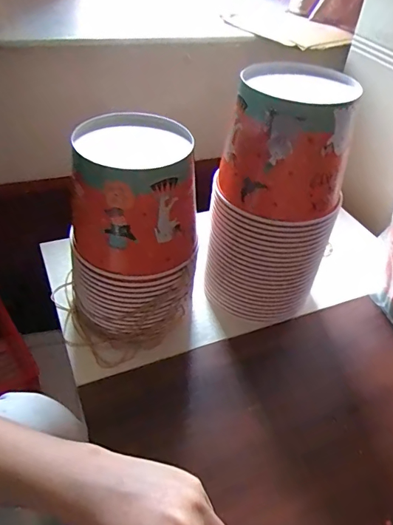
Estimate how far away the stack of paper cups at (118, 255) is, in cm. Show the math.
Edge pixels: (141, 112), (115, 367)
Actual size ≈ 31.2 cm
Size in the image = √((141 − 115)² + (367 − 112)²) = 256 px
Focal length ≈ 420 px
Distance from the camera = focal length × actual size ÷ size in the image = 420 × 31.2 ÷ 256 = 51.2 cm
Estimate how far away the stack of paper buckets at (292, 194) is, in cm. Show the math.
Edge pixels: (309, 64), (245, 320)
Actual size ≈ 33.8 cm
Size in the image = √((309 − 245)² + (320 − 64)²) = 264 px
Distance from the camera = focal length × actual size ÷ size in the image = 420 × 33.8 ÷ 264 = 53.8 cm
